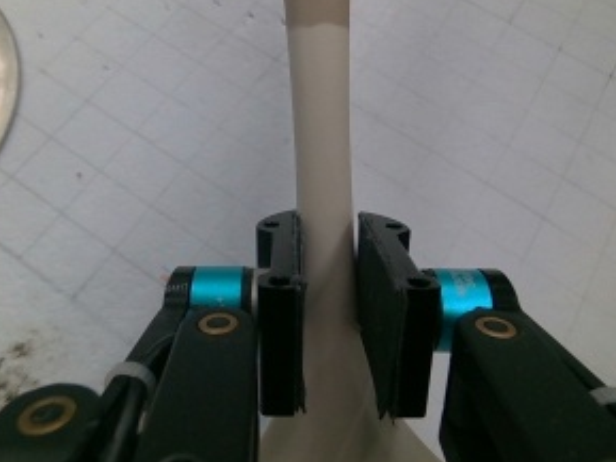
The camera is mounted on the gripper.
How much distance lies between the spot at pixel x=312, y=41 and the spatula near x=320, y=135, point to point? Answer in centimeters. Roughly is fine. -> Somewhere around 2 cm.
please estimate depth for the spot at pixel x=533, y=124
Answer in centimeters. Roughly is fine. -> The depth is 19 cm.
What's the depth to the spatula near x=320, y=135? Answer in centimeters. Roughly is fine. -> Looks like 10 cm.
Roughly how far is the spot at pixel x=559, y=226 from the spot at pixel x=52, y=216 in the actual scene? Answer in centimeters. Roughly is fine. -> 18 cm or so.
Which one is more in the foreground, the spot at pixel x=58, y=77 or the spot at pixel x=312, y=41? -> The spot at pixel x=312, y=41, by the look of it.
